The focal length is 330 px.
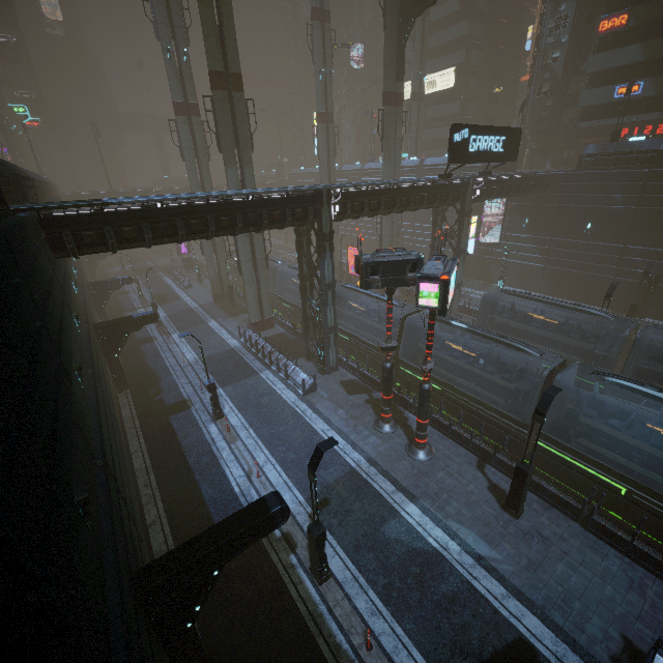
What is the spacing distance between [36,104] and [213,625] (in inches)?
4140

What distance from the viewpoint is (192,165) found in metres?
31.9

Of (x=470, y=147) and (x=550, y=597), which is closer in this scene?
(x=550, y=597)

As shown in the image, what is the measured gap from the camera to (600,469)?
13.0 m

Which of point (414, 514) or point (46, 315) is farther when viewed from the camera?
point (414, 514)

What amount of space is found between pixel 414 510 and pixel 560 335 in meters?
14.4

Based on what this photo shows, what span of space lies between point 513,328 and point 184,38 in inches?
1424

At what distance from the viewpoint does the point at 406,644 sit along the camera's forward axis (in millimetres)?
9797

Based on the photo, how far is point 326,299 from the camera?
21.0 meters

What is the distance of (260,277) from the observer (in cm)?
2842

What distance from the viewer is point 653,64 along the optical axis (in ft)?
103

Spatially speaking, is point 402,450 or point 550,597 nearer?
point 550,597

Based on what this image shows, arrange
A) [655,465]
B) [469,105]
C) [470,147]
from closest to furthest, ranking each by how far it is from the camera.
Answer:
[655,465] < [470,147] < [469,105]

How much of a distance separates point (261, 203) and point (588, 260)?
31.8m

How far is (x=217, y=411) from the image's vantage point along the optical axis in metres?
19.2

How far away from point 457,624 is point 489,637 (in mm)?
900

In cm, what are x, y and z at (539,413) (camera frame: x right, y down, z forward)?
(712, 282, 1137)

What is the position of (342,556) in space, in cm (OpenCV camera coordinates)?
(40, 825, 1214)

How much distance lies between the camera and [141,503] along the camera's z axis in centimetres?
1452

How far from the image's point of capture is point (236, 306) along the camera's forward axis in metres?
36.8

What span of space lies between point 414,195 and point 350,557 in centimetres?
2128

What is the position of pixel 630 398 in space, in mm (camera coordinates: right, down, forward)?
(15496, 3464, 17188)

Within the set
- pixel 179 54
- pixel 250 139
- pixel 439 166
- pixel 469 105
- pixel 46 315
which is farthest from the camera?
pixel 469 105
